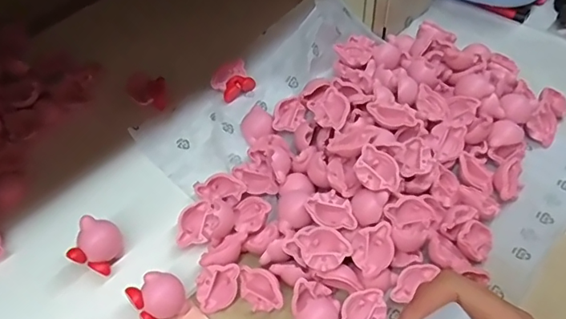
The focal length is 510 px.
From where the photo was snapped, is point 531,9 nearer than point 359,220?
No

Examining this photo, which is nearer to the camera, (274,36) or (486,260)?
(486,260)

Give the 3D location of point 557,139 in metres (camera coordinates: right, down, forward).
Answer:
(0.229, -0.016, 0.429)

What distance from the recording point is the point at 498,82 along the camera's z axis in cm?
43.0

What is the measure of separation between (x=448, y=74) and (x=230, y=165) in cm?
20.9

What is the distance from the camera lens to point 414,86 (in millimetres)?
417

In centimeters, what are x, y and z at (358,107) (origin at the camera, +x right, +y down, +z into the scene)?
(6.0, -4.1, 40.6)

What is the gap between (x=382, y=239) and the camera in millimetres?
350

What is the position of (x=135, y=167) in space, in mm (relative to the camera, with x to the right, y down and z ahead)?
(-119, 7, 412)

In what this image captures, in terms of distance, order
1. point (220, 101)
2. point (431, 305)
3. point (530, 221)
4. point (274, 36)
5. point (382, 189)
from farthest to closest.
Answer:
point (274, 36)
point (220, 101)
point (530, 221)
point (382, 189)
point (431, 305)

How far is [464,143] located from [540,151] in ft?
0.241

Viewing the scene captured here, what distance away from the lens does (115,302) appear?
354 millimetres

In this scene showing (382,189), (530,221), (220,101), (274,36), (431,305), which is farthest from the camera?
(274,36)

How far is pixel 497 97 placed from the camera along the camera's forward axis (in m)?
0.422

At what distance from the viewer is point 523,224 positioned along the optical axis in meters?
0.383

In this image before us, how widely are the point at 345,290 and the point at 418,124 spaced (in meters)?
0.138

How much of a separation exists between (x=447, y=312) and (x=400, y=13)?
364 mm

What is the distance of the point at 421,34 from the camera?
489 mm

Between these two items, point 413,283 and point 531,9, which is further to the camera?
point 531,9

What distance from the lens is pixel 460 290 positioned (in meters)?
0.258

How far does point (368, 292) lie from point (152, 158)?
0.655ft

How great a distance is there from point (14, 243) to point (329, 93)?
26.0 cm

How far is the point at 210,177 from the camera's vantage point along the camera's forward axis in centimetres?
39.5
